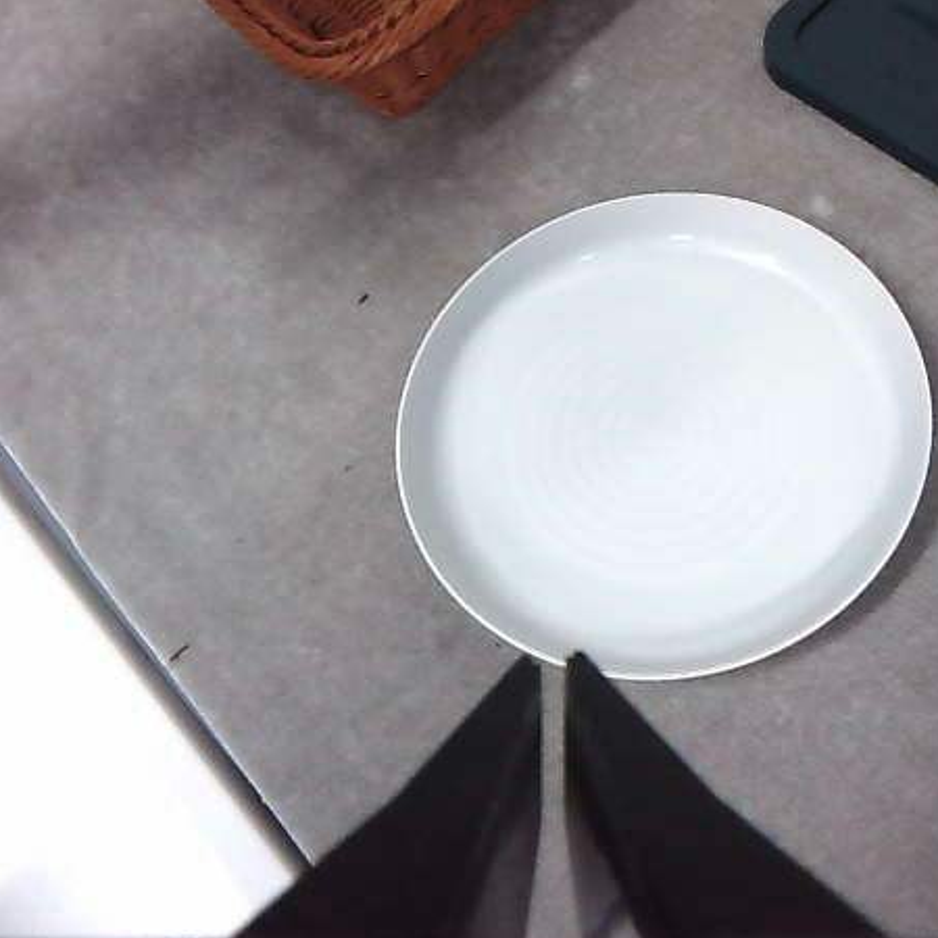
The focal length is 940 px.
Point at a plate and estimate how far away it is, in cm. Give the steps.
Pixel: (663, 420)
Endpoints: (397, 436), (930, 436)
Size in pixels = 930 - 397 = 533 px
Actual size ~ 18.5 cm
Depth = focal length * actual size / size in pixels = 940 * 18.5 / 533 = 32.6 cm
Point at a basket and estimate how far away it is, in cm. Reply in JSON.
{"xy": [386, 30], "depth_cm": 36.8}
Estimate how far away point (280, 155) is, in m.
0.44
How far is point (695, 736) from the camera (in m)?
0.30
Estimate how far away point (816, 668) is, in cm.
30.2
